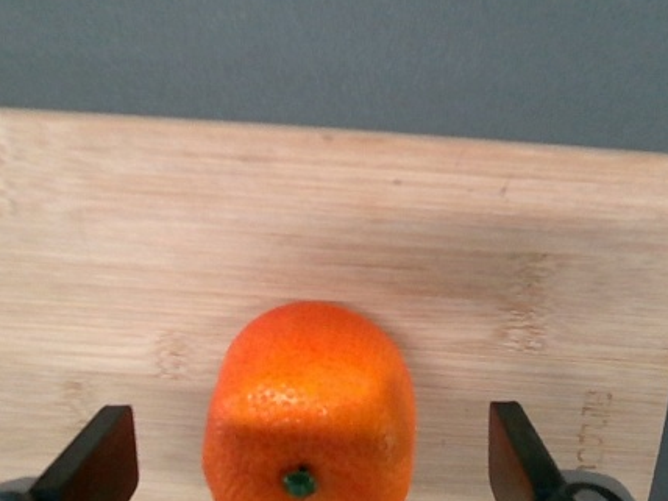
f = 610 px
What's the lateral misalignment of the orange relative to the jaws in m? Use signs: + is left.
Answer: 0.001
